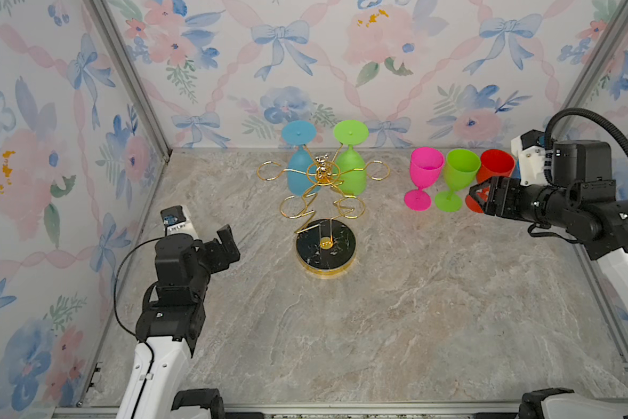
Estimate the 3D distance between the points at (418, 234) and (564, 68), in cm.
58.0
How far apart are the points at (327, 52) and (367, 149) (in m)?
0.339
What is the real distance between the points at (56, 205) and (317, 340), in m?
0.593
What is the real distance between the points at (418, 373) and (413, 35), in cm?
78.2
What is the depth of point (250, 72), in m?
1.061
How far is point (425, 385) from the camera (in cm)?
81.7
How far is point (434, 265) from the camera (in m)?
0.988
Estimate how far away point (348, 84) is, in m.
1.092
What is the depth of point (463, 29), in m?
0.971
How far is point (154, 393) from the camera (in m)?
0.482
